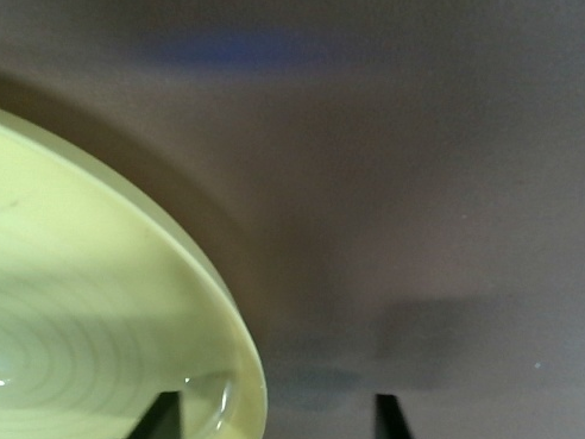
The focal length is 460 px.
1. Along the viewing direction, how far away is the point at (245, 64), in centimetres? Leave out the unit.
10.3
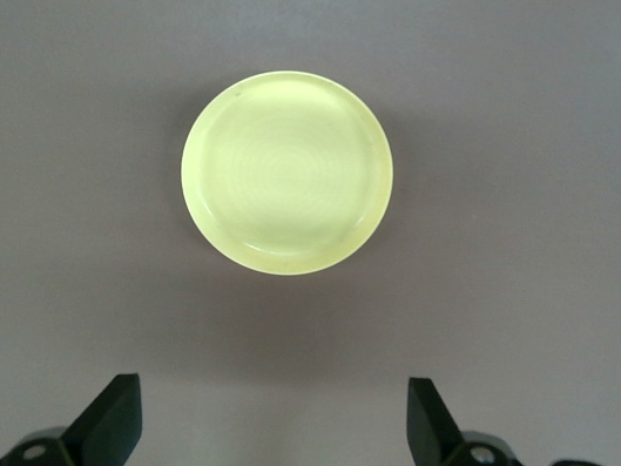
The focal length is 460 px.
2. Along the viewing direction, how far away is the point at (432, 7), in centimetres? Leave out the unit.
36.6
